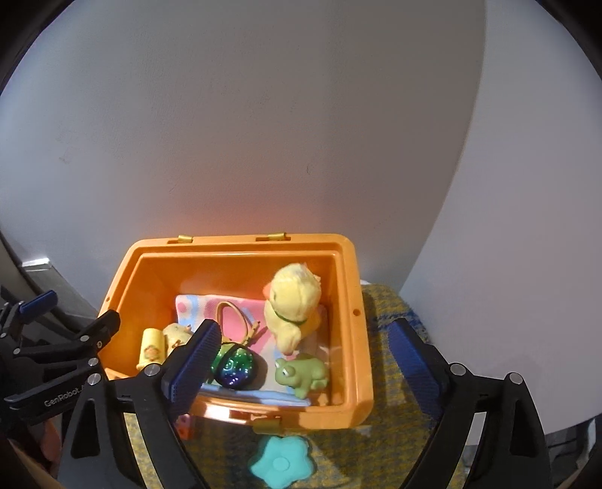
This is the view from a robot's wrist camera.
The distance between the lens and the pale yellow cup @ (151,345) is 0.216 meters.
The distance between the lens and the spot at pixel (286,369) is 0.225 meters.
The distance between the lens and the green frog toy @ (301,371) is 0.227 meters.
